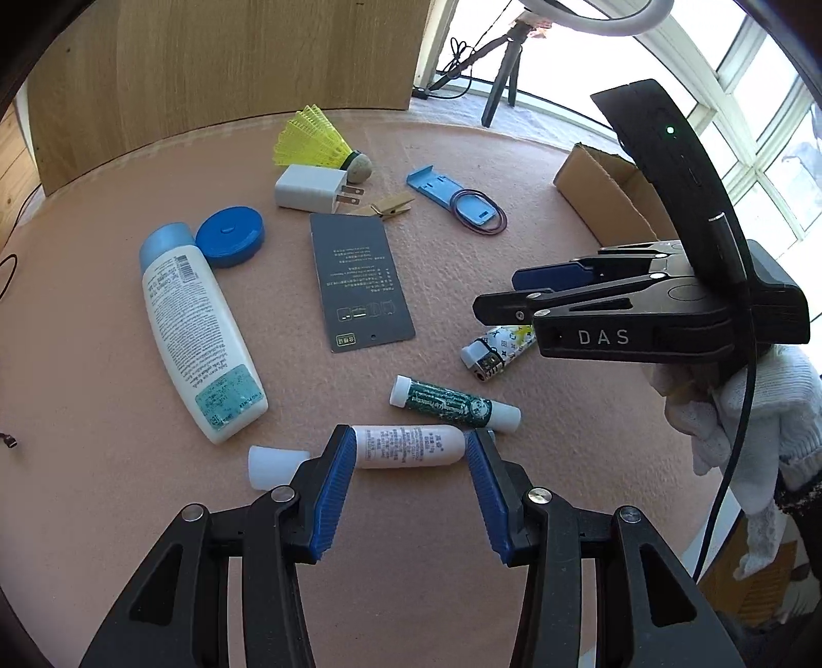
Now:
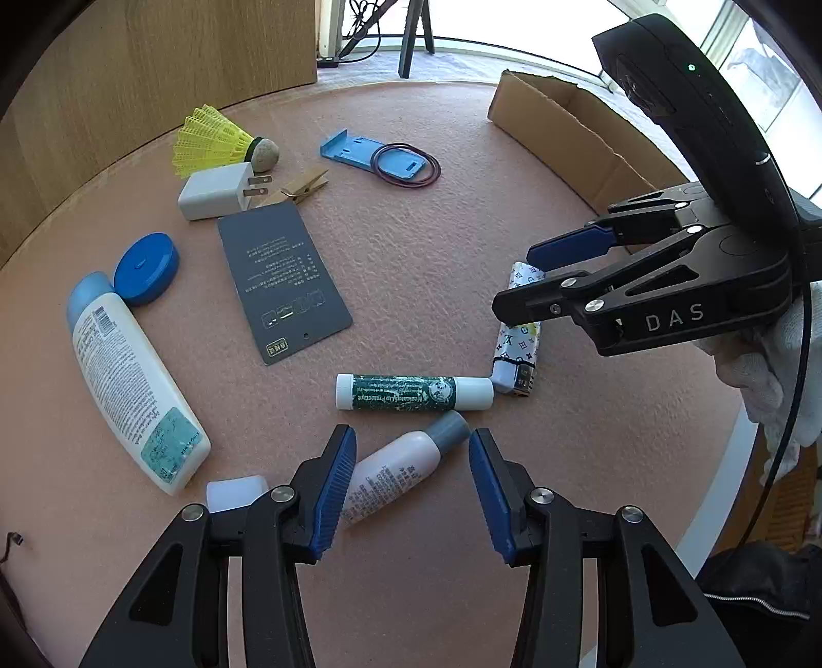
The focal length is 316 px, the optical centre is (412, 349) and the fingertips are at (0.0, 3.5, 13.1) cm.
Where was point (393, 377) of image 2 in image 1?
[443, 389]
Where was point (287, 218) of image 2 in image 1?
[374, 232]
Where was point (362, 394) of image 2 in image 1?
[416, 396]
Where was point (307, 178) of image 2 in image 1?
[396, 202]
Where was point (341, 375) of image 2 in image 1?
[400, 377]
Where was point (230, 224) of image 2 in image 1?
[321, 221]
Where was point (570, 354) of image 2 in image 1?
[584, 404]
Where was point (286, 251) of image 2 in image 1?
[368, 260]
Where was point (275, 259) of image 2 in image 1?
[358, 264]
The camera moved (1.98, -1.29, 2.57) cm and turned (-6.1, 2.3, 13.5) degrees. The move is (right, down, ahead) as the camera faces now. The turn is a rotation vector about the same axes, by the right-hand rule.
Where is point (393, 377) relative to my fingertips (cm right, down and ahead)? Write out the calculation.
Match in image 1: (443, 389)
Lens distortion: small
Corrected for the turn = (443, 389) rotated by (6.1, -2.3, -13.5) degrees = (435, 349)
Shift in x = 435 − 393 = 42 px
Pixels from centre = 435 − 412 = 23 px
Depth = (focal length × move right − pixels from centre × move ahead) ÷ shift = (316 × 1.98 − 23 × 2.57) ÷ 42 = (625.68 − 59.11) ÷ 42 = 566.57 ÷ 42 = 13.5 cm
Right of the camera = (x − centre x) × depth ÷ focal length = (393 − 412) × 13.5 ÷ 316 = -0.8 cm
Down from the camera = (y − centre y) × depth ÷ focal length = (377 − 349) × 13.5 ÷ 316 = 1.2 cm
Offset = (right, down, depth) − fingertips = (-0.8, 1.2, 13.5) − (0.0, 3.5, 13.1) = (-0.8, -2.3, 0.4) cm
Would closing now pinch that exact spot? no
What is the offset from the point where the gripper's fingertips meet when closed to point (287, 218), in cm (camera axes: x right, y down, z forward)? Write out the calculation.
Match in image 1: (374, 232)
Lens distortion: too large to triangulate
Depth by eye ≈ 16.4 cm
Right of the camera ≈ -7.3 cm
Down from the camera ≈ -7.7 cm
Offset = (right, down, depth) − fingertips = (-7.3, -7.7, 16.4) − (0.0, 3.5, 13.1) = (-7.3, -11.2, 3.3) cm
Would closing now pinch that exact spot? no
